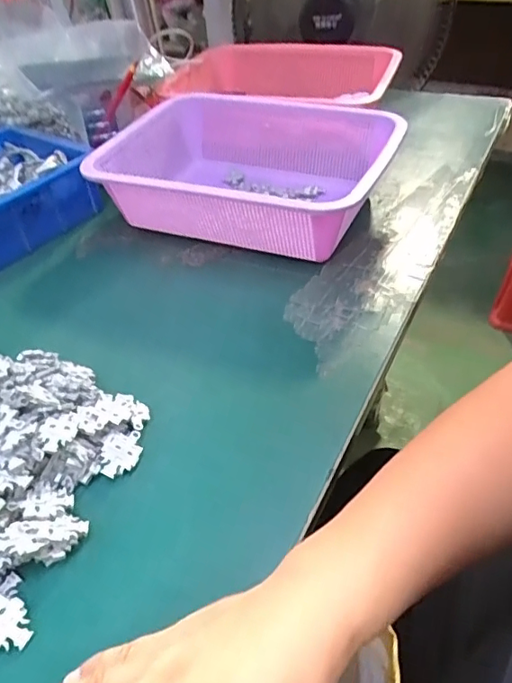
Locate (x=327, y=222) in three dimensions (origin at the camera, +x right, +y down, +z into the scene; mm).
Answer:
(62, -103, 463)

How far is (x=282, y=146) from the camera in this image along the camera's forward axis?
638 millimetres

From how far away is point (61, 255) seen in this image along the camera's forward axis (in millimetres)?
578

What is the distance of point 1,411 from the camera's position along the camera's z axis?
357mm

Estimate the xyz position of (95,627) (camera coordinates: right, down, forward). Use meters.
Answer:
(-0.088, 0.157, 0.291)

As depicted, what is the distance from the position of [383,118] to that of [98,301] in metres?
0.352

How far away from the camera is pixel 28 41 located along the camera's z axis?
0.687m

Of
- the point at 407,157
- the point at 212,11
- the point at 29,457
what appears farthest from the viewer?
the point at 212,11

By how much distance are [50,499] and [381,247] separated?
383 mm

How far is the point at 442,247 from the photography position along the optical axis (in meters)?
0.539

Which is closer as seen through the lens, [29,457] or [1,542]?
[1,542]

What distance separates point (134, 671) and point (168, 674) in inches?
0.82

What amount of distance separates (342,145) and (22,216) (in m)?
0.355

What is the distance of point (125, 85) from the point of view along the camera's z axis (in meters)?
0.621

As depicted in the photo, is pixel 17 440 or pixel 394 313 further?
pixel 394 313

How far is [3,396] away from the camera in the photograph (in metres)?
0.383

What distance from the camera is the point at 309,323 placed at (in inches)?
18.38

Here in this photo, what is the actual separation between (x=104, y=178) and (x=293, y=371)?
0.276 meters

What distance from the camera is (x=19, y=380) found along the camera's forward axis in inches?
15.55

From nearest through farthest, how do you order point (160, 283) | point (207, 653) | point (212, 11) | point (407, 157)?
point (207, 653) → point (160, 283) → point (407, 157) → point (212, 11)

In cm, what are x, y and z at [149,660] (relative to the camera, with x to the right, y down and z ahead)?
(-4.9, 14.9, 24.6)

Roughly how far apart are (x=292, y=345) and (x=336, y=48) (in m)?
0.520

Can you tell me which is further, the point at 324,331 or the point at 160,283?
the point at 160,283
